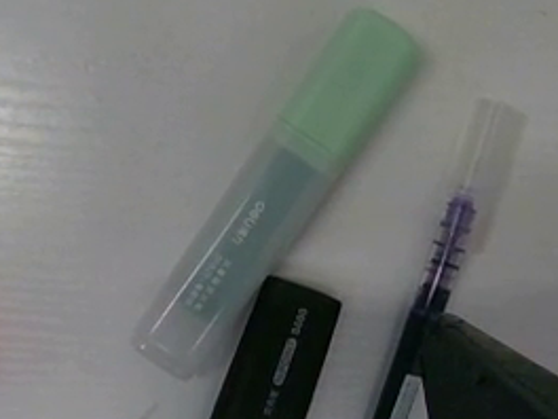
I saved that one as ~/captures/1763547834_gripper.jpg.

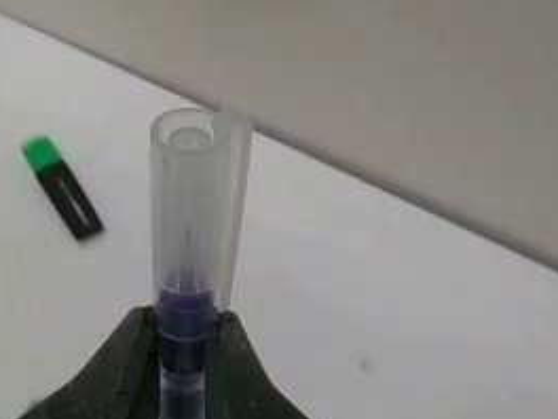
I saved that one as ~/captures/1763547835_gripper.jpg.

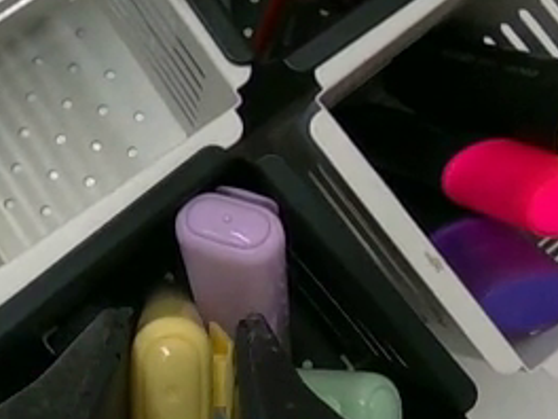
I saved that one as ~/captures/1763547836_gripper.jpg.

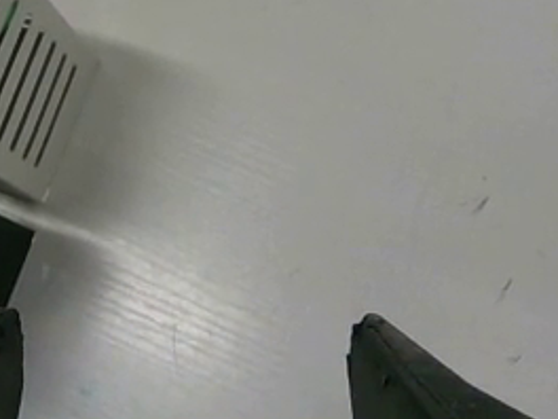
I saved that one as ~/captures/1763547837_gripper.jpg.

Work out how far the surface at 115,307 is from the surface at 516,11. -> approximately 22.2 cm
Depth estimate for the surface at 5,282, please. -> approximately 36.4 cm
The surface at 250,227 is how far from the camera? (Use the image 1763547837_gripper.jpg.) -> approximately 36.9 cm
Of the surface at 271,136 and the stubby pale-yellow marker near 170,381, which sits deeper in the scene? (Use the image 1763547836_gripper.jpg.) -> the surface at 271,136
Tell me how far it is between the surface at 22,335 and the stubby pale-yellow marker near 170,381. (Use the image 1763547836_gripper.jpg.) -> approximately 4.5 cm
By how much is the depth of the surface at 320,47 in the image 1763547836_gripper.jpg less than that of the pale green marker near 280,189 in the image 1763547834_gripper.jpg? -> 5.7 cm
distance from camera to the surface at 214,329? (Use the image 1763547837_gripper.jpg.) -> approximately 36.1 cm
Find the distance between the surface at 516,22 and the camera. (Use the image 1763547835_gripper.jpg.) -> approximately 50.4 cm
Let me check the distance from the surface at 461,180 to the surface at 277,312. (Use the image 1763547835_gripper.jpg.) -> approximately 16.6 cm
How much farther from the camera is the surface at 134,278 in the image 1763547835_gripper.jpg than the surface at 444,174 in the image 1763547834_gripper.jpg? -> 35.4 cm
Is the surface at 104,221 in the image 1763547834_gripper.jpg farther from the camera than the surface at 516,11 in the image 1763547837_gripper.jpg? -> no
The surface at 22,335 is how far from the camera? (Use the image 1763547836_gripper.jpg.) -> approximately 16.8 cm
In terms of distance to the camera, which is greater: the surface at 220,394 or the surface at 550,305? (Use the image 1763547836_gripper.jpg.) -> the surface at 550,305
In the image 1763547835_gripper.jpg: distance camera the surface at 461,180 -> approximately 62.0 cm
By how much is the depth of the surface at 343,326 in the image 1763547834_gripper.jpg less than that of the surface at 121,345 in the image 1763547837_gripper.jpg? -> 11.1 cm
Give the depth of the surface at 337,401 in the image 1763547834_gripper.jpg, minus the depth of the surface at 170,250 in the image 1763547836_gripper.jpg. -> 6.9 cm
